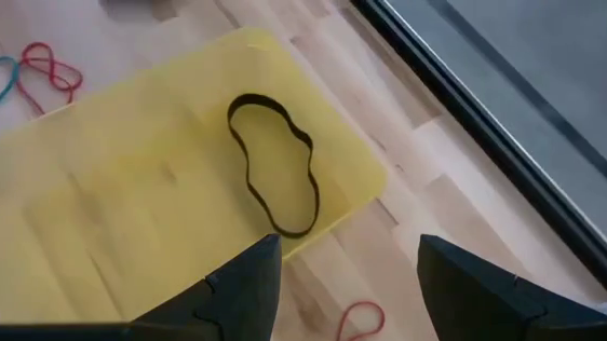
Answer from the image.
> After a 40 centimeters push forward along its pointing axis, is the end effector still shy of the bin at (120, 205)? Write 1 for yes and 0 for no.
0
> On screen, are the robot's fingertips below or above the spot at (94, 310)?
above
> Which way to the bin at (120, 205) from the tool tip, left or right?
left
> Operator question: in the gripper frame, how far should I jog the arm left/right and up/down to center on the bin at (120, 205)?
left by 18.4 centimeters and down by 5.8 centimeters
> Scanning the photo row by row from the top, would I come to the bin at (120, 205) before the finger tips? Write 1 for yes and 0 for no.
1
